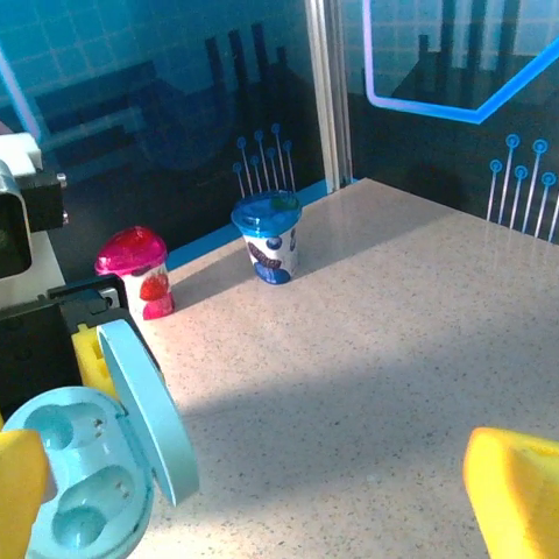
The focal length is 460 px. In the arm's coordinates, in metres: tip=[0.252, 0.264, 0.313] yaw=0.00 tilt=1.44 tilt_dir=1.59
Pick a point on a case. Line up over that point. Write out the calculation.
Case: at (89, 478)
Spot straight below the gripper: below the picture
Error right in the picture ≈ -0.054 m
Error up in the picture ≈ 0.021 m
Picture right, in the arm's axes = (cos(yaw), sin(yaw)) = (cos(0.00), sin(0.00)) = (1.000, 0.000)
Picture up, in the arm's axes = (-sin(yaw), cos(yaw)) = (0.000, 1.000)
Move = error right * picture right + error up * picture up = -0.054 * (1.000, 0.000) + 0.021 * (0.000, 1.000) = (-0.054, 0.021) m
Goal = tip + move = (0.252, 0.264) + (-0.054, 0.021) = (0.198, 0.285) m
Distance to move = sqrt((-0.054)^2 + 0.021^2) = 0.058 m
Already lined up (within 0.02 m)? 0.058 >= 0.02, so no
